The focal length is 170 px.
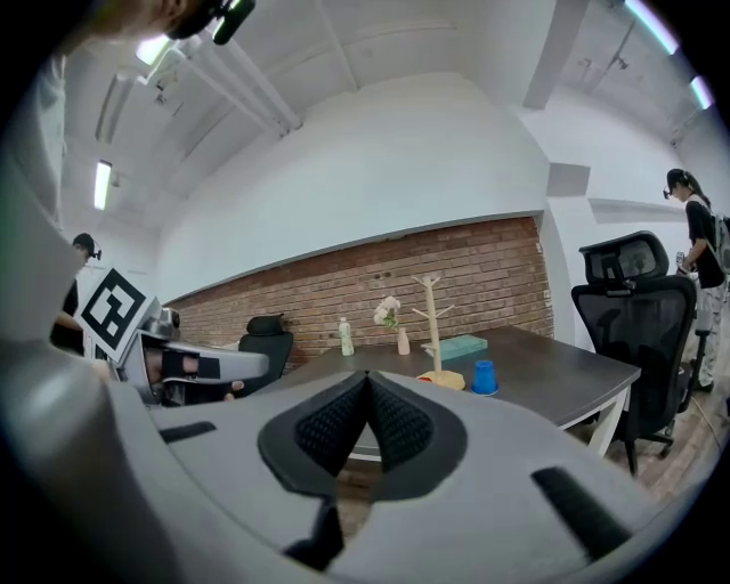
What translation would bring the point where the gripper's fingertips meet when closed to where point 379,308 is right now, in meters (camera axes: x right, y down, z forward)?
(0.071, 0.054, 0.723)

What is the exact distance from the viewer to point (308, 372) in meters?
0.738

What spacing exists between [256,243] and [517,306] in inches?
77.40

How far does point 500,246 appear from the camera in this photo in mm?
913

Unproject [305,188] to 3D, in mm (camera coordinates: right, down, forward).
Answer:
(-463, -743, 1163)

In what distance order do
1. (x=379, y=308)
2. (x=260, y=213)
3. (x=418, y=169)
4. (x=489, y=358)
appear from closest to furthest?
1. (x=489, y=358)
2. (x=379, y=308)
3. (x=418, y=169)
4. (x=260, y=213)

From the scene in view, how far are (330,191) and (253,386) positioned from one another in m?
1.440

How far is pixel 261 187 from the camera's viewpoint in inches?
51.55

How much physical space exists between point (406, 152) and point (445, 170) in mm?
293

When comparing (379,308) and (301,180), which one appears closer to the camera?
(379,308)

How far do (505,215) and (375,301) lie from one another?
97.7 centimetres

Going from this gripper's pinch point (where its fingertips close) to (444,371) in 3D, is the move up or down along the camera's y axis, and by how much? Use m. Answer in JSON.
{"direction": "down", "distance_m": 0.239}

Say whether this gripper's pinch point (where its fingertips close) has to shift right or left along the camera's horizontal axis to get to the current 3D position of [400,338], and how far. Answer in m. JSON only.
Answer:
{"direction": "right", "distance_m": 0.182}

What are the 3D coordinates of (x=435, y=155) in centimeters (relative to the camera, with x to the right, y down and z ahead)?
(44.8, -85.0, 91.2)

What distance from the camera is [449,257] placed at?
1003 millimetres

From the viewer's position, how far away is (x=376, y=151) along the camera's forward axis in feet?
3.355

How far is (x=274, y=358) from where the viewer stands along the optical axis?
101.2 cm

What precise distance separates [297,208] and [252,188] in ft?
2.308

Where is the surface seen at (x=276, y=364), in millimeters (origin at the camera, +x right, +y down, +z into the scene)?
(-579, 505, 984)

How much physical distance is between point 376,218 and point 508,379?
3.240 feet

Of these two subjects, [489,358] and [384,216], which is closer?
[489,358]

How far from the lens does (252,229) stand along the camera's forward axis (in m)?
1.298

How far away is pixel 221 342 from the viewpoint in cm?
156.8

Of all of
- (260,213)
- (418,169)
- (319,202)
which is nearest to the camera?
(418,169)

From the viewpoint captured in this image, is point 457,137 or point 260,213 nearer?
point 457,137

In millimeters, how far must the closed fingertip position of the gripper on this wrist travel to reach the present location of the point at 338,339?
1128

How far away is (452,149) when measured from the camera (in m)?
0.881
